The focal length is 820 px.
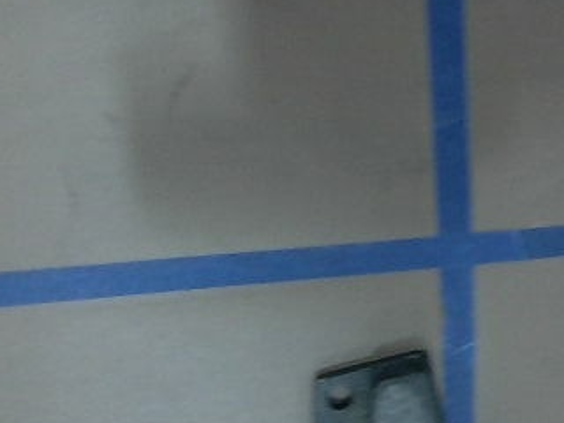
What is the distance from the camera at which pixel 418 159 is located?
0.212 metres

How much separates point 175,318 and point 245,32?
78 mm

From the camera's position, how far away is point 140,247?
215 mm

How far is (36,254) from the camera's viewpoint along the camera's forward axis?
0.213 m

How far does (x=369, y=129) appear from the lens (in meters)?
0.208

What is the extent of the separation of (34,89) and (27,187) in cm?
2.5

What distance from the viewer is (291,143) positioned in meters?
0.208

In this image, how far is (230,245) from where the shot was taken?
8.51 inches

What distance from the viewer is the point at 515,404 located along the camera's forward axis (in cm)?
23.9

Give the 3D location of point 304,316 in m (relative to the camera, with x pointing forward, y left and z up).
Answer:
(0.225, -0.006, -0.029)

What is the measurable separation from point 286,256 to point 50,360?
68 millimetres

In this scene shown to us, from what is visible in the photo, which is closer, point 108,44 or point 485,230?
point 108,44

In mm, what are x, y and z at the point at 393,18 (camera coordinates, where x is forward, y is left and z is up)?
(199, -27, 47)

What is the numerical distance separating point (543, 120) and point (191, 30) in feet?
0.306

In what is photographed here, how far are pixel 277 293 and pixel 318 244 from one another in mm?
18

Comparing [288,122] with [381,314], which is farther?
[381,314]

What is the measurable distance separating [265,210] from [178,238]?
0.076ft

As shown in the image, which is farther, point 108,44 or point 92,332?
point 92,332

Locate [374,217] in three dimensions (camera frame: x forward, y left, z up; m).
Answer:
(0.216, -0.025, -0.002)

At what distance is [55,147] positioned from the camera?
0.204 meters

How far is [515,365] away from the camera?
235 mm
